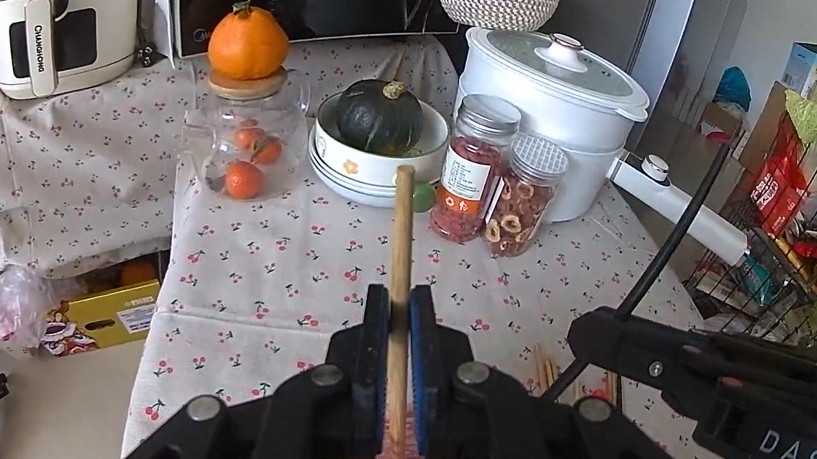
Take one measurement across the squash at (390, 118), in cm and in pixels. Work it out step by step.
Physical size ≈ 9.4 cm
Opposite edges: (335, 113), (423, 121)
Size in pixels = √((423 − 335)² + (121 − 113)²) = 88 px
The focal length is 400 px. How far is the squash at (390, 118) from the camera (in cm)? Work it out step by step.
Depth = focal length × physical size ÷ size in pixels = 400 × 9.4 ÷ 88 = 42.7 cm
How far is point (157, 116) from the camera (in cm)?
45.6
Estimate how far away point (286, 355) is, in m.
0.28
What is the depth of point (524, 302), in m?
0.36
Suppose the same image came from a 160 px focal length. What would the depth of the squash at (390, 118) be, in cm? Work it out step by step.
Depth = focal length × physical size ÷ size in pixels = 160 × 9.4 ÷ 88 = 17.1 cm
